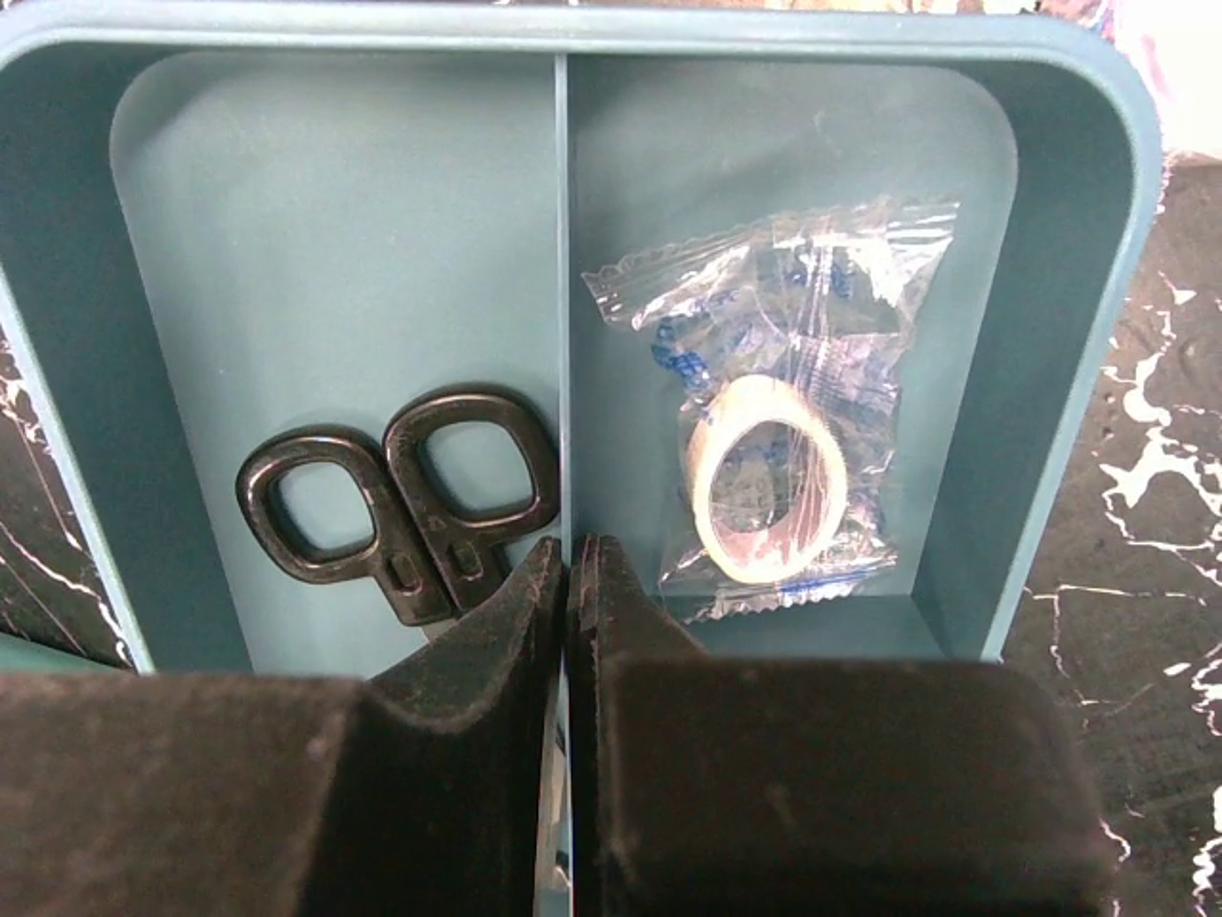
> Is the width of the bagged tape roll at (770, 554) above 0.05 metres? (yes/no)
No
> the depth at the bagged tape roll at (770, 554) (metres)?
0.154 metres
